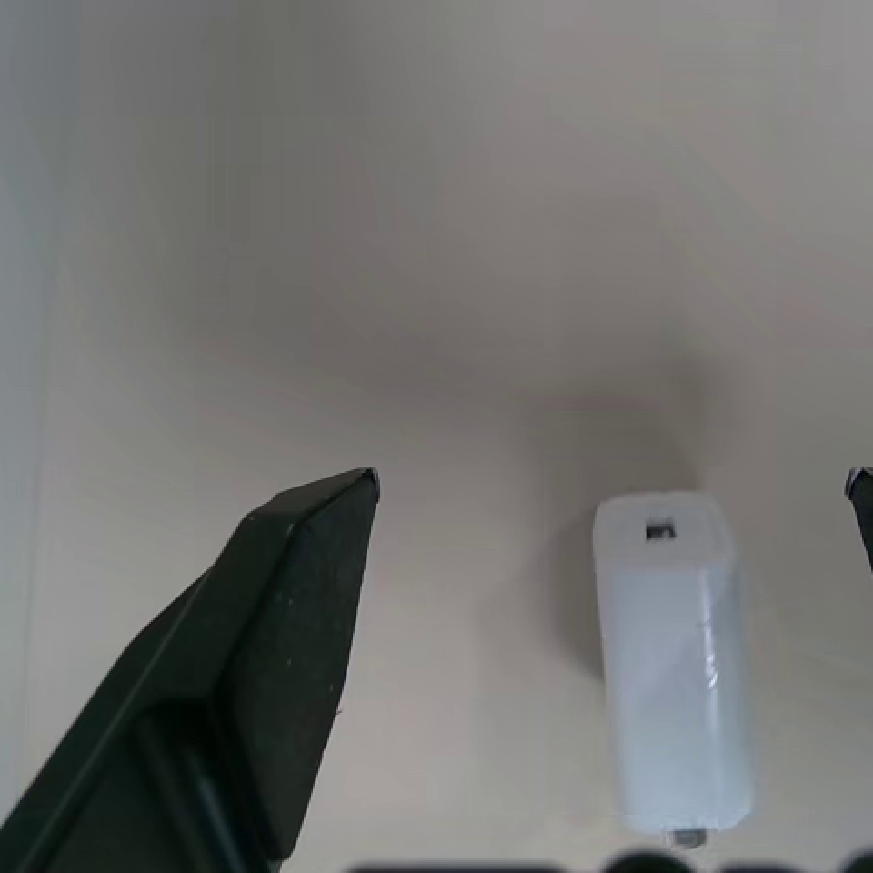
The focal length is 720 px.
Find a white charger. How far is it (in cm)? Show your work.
Pixel: (673, 659)
Edges: (604, 676), (744, 664)
Span in pixels = √((744 − 604)² + (676 − 664)²) = 141 px
Real span ≈ 2.2 cm
Depth = focal length × real span / span in pixels = 720 × 2.2 / 141 = 11.2 cm
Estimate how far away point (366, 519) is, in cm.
9.8
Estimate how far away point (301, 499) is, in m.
0.083
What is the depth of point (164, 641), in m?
0.062
